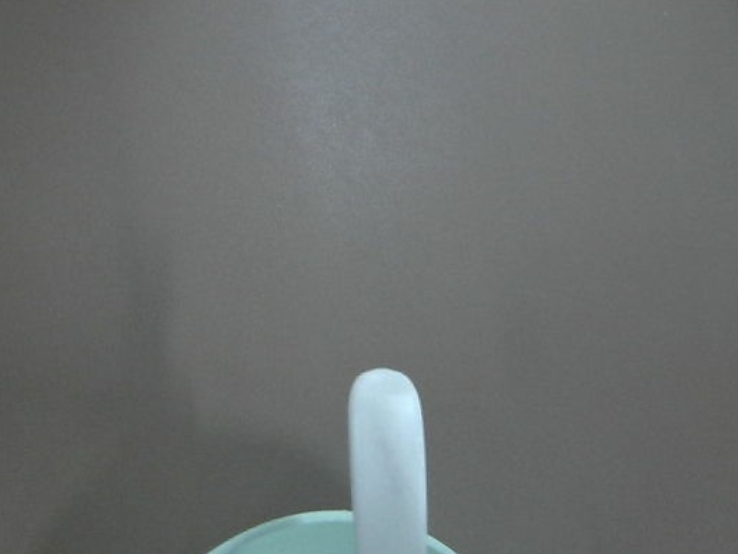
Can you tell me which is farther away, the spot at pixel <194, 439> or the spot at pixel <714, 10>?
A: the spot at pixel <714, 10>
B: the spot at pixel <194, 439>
A
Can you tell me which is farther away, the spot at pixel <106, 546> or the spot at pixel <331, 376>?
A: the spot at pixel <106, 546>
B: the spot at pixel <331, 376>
B
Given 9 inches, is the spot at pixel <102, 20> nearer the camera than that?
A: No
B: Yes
A
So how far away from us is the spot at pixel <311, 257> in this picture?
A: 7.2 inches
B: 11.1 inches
B
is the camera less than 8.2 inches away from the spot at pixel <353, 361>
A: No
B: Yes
A
